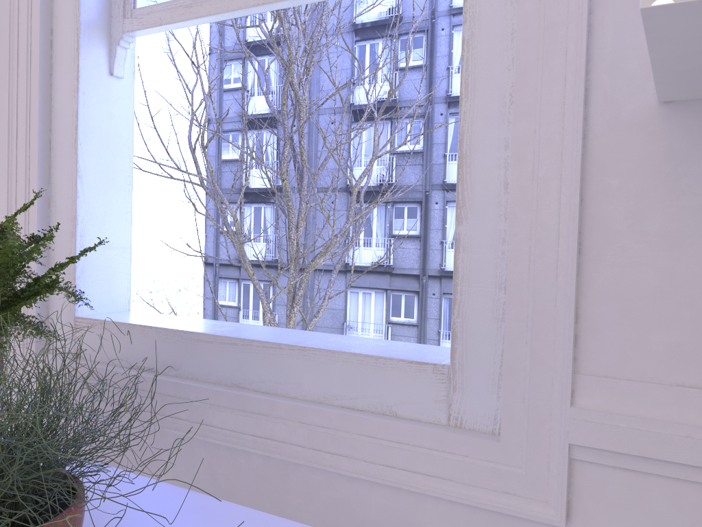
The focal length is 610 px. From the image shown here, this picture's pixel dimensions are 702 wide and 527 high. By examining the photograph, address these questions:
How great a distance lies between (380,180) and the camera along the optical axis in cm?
482

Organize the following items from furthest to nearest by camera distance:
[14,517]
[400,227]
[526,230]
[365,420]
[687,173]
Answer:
1. [400,227]
2. [365,420]
3. [526,230]
4. [687,173]
5. [14,517]

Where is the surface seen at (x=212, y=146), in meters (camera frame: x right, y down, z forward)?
(-1.28, -1.09, 5.65)

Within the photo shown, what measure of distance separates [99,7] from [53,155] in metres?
0.41

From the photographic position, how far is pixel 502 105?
3.38 feet

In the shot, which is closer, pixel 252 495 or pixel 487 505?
pixel 487 505

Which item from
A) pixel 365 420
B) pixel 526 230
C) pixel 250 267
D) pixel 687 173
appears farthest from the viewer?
pixel 250 267

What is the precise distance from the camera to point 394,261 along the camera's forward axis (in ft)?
15.6

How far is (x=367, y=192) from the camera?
4.88m

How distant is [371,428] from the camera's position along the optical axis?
3.67 ft

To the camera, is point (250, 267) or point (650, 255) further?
point (250, 267)

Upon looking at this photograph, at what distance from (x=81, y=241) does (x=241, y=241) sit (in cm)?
140

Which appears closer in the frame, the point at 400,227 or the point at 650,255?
the point at 650,255

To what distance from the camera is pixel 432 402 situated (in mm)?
1099

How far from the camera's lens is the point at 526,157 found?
976 millimetres

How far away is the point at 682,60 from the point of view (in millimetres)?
689

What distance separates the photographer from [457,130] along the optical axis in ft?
14.8

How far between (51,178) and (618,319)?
56.0 inches

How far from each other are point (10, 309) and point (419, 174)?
3.96 metres

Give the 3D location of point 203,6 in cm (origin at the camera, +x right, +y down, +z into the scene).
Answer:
(-36, -62, 147)

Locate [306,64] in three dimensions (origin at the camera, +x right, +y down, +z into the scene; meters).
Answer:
(-0.22, -0.98, 3.01)

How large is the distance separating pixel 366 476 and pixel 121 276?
0.96 m

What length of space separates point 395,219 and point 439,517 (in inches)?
149
